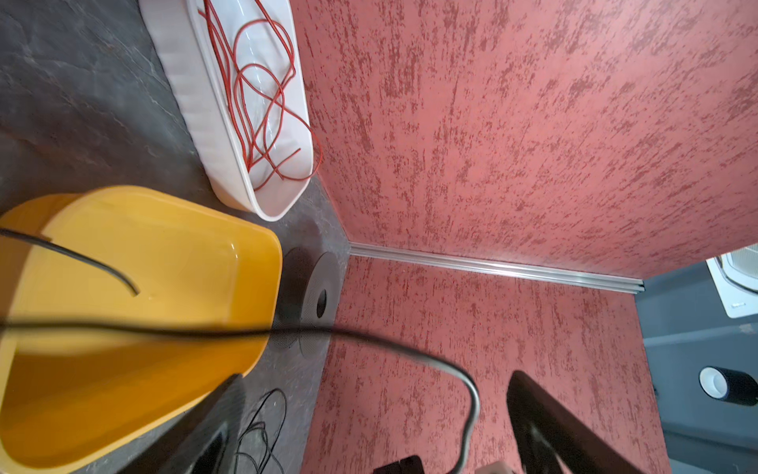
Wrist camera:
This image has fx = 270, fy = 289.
### Pulling the yellow tray @ 90,389 toward the side edge of the photo it's farthest from: left or right? Return JSON.
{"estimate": "right"}

### From which side should air be blown at the white bowl @ 177,28 to move it away from the photo's middle, right or left? Return JSON.
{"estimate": "right"}

